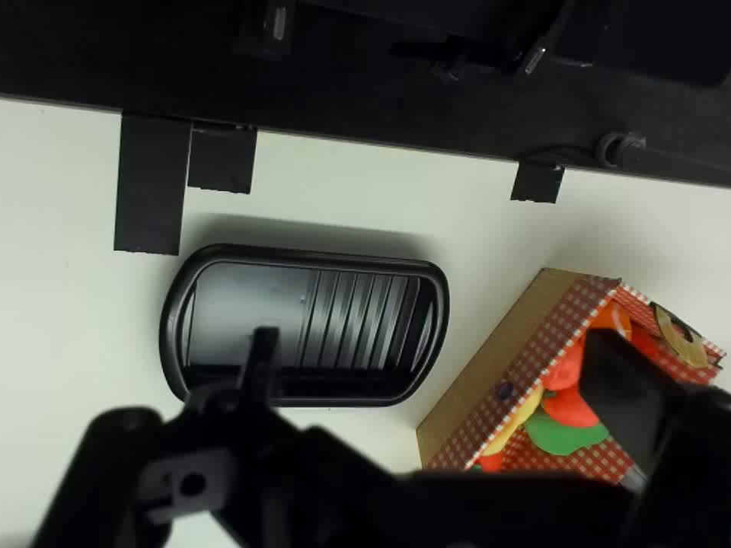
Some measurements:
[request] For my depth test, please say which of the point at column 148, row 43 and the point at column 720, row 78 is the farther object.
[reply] That would be the point at column 148, row 43.
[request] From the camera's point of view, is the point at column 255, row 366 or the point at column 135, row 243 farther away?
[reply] I think the point at column 135, row 243.
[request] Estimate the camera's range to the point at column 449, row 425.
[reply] I'd say 57.8 centimeters.
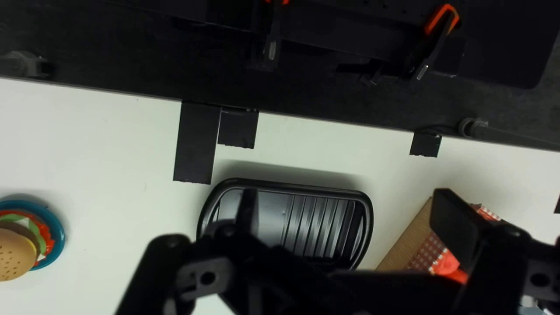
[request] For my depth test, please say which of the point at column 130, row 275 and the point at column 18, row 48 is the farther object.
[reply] That would be the point at column 18, row 48.
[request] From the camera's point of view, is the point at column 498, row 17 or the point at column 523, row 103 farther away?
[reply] I think the point at column 523, row 103.
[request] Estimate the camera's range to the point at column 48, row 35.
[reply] I'd say 105.3 centimeters.
